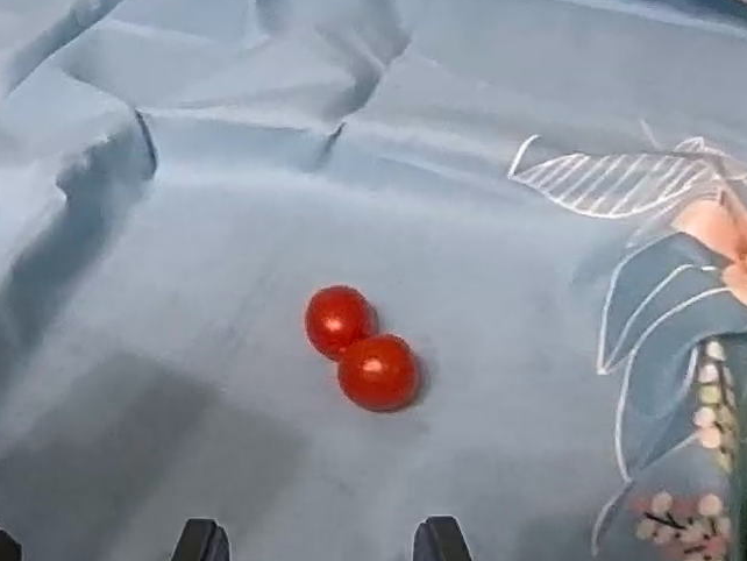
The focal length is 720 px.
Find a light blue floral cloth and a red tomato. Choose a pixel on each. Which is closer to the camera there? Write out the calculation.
Light blue floral cloth: at (294, 51), depth: about 37.4 cm
Red tomato: at (378, 377), depth: about 25.1 cm
Depths: 25.1 < 37.4
Closer to the camera: red tomato
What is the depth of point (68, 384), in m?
0.28
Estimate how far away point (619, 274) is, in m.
0.28
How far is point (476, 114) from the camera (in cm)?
35.7
